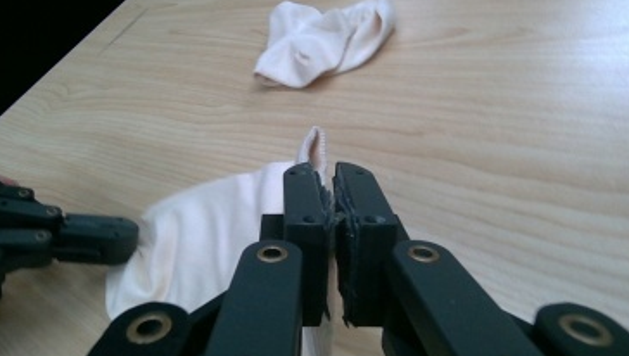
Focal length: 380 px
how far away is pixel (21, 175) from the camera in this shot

32.3 cm

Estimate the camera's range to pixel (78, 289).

22.4 cm

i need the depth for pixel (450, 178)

19.5 cm

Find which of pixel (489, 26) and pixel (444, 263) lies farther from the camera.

pixel (489, 26)

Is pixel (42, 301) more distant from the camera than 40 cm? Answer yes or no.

no

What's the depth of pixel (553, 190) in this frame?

17.6 cm

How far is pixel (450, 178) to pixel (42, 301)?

25.4 cm

